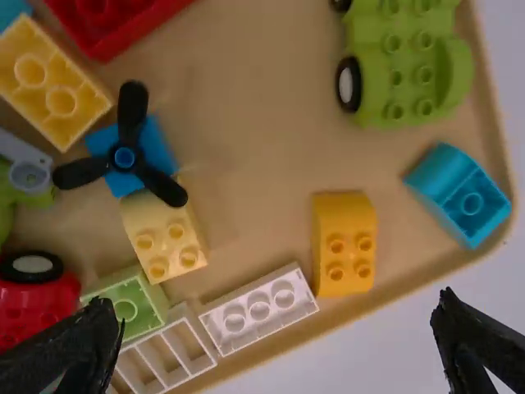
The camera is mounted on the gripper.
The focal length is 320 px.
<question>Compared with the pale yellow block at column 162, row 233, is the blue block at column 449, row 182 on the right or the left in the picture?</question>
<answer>right</answer>
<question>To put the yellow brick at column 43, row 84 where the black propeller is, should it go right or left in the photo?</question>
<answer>right</answer>
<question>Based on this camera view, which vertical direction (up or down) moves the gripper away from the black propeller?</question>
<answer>down</answer>
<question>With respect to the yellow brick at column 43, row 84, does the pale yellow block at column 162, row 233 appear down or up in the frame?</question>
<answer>down</answer>
